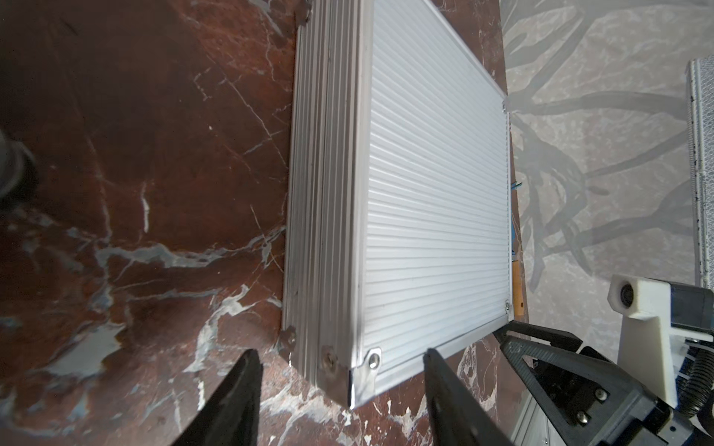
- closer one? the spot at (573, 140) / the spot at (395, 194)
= spot at (395, 194)
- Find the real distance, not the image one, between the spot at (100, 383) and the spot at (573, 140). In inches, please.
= 24.8
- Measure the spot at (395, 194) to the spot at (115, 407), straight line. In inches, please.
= 5.7
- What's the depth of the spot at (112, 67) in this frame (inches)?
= 4.0
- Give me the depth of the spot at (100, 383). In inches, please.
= 3.8
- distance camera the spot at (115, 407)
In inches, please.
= 3.9
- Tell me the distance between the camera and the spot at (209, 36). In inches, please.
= 5.0
